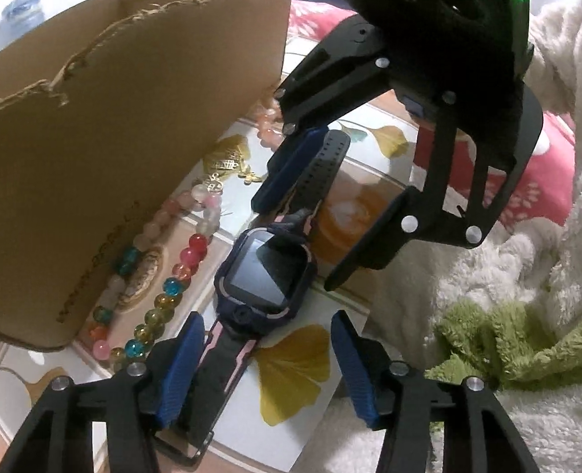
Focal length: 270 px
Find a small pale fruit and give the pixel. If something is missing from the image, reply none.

none

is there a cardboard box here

yes

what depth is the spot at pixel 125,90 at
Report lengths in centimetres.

It's roughly 7.6 centimetres from the lens.

